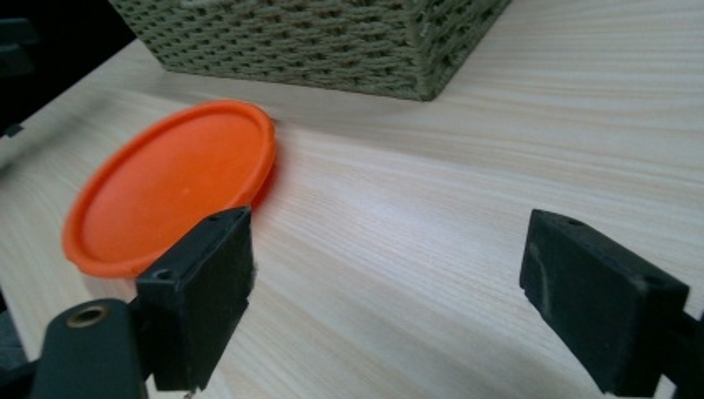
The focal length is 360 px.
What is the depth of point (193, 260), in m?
0.07
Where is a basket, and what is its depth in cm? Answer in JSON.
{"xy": [389, 47], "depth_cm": 20.6}
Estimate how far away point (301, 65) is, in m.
0.27
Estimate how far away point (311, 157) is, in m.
0.23
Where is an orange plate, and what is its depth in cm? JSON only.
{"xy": [190, 170], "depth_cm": 26.0}
